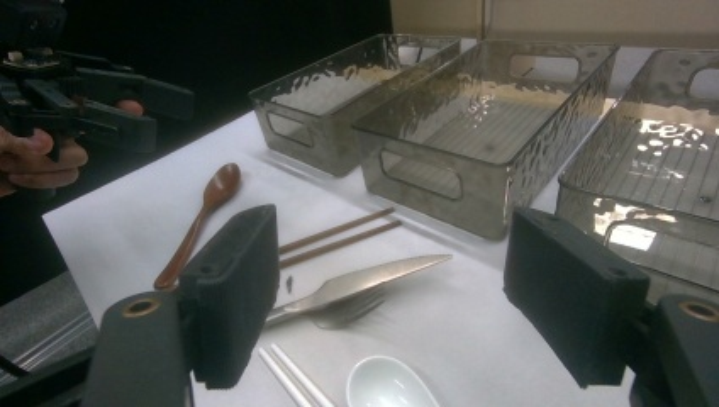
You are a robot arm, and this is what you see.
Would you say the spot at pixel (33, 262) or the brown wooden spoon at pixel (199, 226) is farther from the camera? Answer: The spot at pixel (33, 262).
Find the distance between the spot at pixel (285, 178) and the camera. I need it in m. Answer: ~0.436 m.
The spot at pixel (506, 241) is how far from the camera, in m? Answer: ~0.301 m.
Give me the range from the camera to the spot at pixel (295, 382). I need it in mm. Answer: ~238 mm.
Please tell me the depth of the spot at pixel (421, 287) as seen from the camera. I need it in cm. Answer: ~28.0 cm.
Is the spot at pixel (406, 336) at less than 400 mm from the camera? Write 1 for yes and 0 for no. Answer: 1
